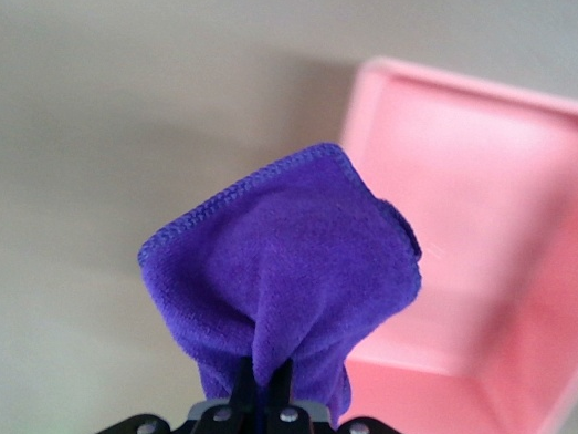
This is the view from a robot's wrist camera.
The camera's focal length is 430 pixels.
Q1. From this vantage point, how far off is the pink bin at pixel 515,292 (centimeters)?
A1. 43.1 cm

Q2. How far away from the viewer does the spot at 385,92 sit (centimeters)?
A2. 35.4 cm

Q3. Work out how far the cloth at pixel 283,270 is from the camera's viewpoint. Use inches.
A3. 6.2 in

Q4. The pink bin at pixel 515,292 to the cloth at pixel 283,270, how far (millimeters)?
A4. 365 mm

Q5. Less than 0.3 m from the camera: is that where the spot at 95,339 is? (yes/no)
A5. No

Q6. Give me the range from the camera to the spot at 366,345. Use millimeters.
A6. 464 mm

